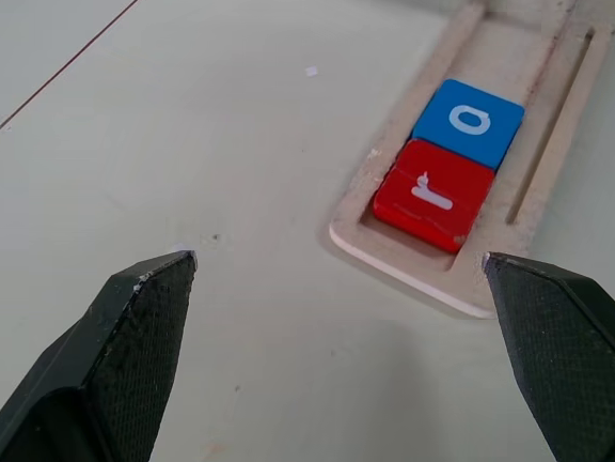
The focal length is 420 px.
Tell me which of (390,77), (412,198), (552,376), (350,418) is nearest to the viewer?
(552,376)

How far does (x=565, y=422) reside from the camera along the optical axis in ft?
0.232

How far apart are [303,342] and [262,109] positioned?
0.310 feet

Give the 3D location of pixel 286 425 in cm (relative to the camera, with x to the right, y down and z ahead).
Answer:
(-0.6, 5.3, 11.4)

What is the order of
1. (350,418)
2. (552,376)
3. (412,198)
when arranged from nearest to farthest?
1. (552,376)
2. (350,418)
3. (412,198)

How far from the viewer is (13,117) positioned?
0.168 meters

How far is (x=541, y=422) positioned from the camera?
0.256 feet

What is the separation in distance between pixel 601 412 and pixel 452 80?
12.8 cm

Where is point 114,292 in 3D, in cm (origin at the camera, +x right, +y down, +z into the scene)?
(-3.3, 1.1, 7.2)

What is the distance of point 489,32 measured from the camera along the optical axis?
177 mm

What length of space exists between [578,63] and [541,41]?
1.9 centimetres

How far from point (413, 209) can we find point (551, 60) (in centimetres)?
9.1

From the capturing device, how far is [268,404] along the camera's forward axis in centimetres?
11.6

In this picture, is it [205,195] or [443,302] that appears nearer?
[443,302]

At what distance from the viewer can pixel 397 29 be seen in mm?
187

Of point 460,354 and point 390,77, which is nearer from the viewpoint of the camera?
point 460,354

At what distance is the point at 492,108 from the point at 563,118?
0.026m

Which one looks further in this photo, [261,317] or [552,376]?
[261,317]

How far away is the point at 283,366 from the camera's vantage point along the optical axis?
0.401 feet

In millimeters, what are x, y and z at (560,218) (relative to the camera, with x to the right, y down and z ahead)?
(84, -4, 139)

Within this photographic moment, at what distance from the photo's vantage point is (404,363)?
0.121m

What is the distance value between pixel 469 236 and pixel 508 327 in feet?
0.158

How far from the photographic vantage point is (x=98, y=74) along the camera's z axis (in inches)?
7.05
